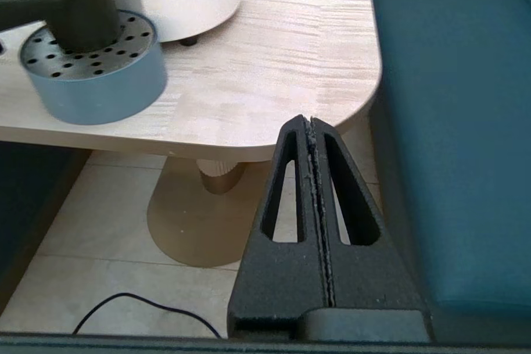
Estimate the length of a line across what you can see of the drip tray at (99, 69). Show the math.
Physical size: about 11.3 cm
Edge pixels: (32, 84), (163, 56)
Apparent size = sqrt((163 - 32)^2 + (84 - 56)^2) = 134 px
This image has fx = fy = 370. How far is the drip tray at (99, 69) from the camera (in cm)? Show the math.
Depth = focal length * physical size / apparent size = 370 * 11.3 / 134 = 31.2 cm
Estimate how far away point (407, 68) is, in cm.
88.0
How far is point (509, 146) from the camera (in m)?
0.706
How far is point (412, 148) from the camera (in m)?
0.730
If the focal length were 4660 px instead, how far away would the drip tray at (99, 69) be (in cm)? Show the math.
Depth = focal length * physical size / apparent size = 4660 * 11.3 / 134 = 393.0 cm
